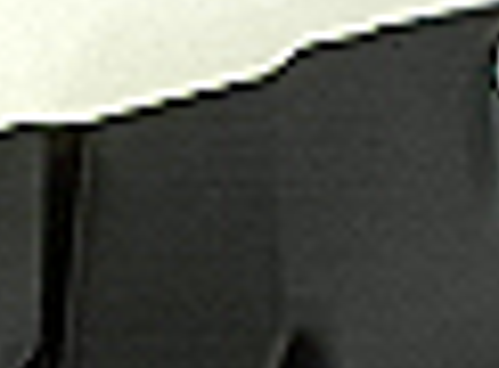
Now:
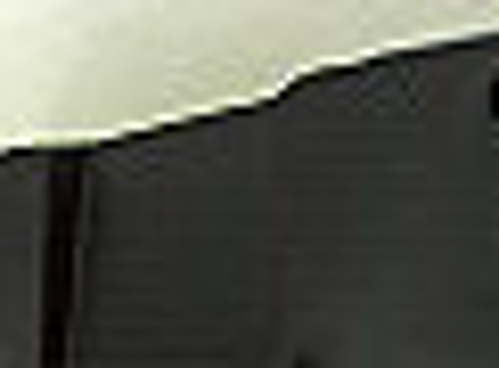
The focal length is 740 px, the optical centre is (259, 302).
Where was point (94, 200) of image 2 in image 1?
[94, 175]
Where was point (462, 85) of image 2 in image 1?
[460, 55]
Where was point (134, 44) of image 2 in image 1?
[136, 25]
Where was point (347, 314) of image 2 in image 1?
[346, 285]
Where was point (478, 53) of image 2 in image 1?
[477, 22]
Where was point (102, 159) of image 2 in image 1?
[103, 135]
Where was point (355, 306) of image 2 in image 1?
[354, 277]
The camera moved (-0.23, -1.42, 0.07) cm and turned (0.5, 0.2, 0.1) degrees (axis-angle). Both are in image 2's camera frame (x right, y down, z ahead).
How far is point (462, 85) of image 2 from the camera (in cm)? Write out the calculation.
Same point in image 1: (460, 55)
Lens distortion: small
Corrected for the turn = (460, 55) rotated by (-0.5, -0.2, -0.1) degrees = (456, 62)
Shift in y = 62 - 85 = -23 px
Pixels from centre = 62 - 302 = -240 px
Depth = (focal length * move down - pixels from centre * move ahead) / shift = (740 * (-1.42) - (-240) * 0.07) / (-23) = (-1050.8 - (-16.8)) / (-23) = -1034 / (-23) = 45.0 cm
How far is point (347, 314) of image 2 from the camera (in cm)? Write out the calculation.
Same point in image 1: (346, 285)
Lens distortion: small
Corrected for the turn = (346, 285) rotated by (-0.5, -0.2, -0.1) degrees = (343, 291)
Shift in y = 291 - 314 = -23 px
Pixels from centre = 291 - 302 = -11 px
Depth = (focal length * move down - pixels from centre * move ahead) / shift = (740 * (-1.42) - (-11) * 0.07) / (-23) = (-1050.8 - (-0.77)) / (-23) = -1050.03 / (-23) = 45.7 cm
